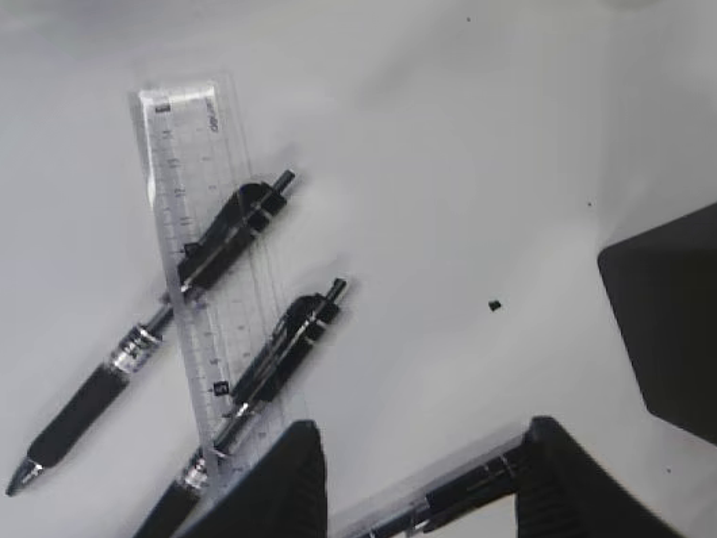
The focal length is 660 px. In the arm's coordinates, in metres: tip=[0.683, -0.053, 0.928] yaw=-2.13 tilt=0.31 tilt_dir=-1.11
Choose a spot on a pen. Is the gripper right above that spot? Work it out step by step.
Pen: at (248, 212)
Spot straight below the gripper: (354, 309)
Gap right in the picture ≈ -0.037 m
Gap up in the picture ≈ 0.037 m
Picture right, in the arm's axes = (cos(yaw), sin(yaw)) = (cos(-2.13), sin(-2.13)) = (-0.531, -0.848)
Picture up, in the arm's axes = (-sin(yaw), cos(yaw)) = (0.848, -0.531)
Move = gap right × picture right + gap up × picture up = -0.037 × (-0.531, -0.848) + 0.037 × (0.848, -0.531) = (0.051, 0.012) m
Target = tip + move = (0.683, -0.053) + (0.051, 0.012) = (0.734, -0.041) m
Length of the move = √(0.051² + 0.012²) = 0.052 m
Lined up (within 0.02 m)? 0.052 ≥ 0.02, so no
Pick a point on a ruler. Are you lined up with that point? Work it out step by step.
Ruler: at (194, 148)
Spot straight below the gripper: (354, 309)
Gap right in the picture ≈ -0.055 m
Gap up in the picture ≈ 0.060 m
Picture right, in the arm's axes = (cos(yaw), sin(yaw)) = (cos(-2.13), sin(-2.13)) = (-0.531, -0.848)
Picture up, in the arm's axes = (-sin(yaw), cos(yaw)) = (0.848, -0.531)
Move = gap right × picture right + gap up × picture up = -0.055 × (-0.531, -0.848) + 0.060 × (0.848, -0.531) = (0.080, 0.015) m
Target = tip + move = (0.683, -0.053) + (0.080, 0.015) = (0.763, -0.038) m
Length of the move = √(0.080² + 0.015²) = 0.081 m
Lined up (within 0.02 m)? 0.081 ≥ 0.02, so no
